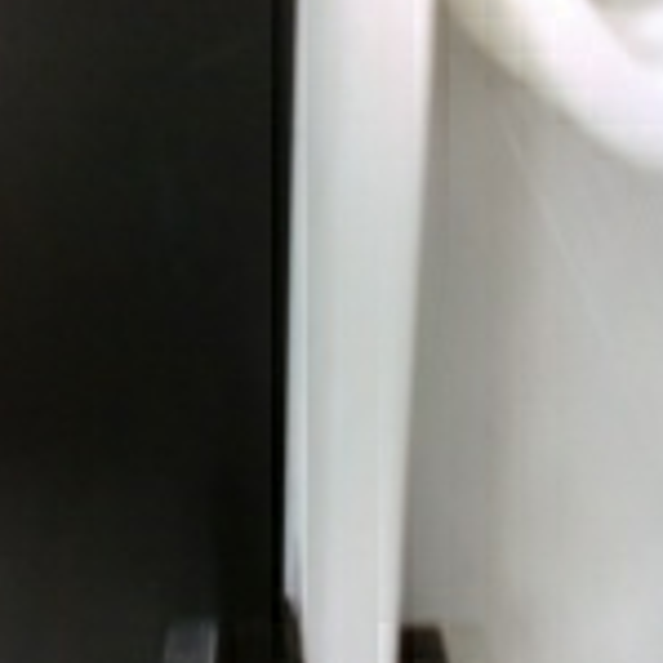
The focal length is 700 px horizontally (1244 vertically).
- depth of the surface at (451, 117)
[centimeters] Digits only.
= 9.9
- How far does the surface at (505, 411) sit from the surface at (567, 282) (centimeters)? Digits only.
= 1.4
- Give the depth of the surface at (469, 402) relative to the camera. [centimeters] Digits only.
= 10.9
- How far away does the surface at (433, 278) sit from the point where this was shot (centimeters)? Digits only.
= 10.5
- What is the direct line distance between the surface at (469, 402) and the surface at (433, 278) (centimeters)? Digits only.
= 1.3
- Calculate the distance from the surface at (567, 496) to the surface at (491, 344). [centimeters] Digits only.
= 2.0
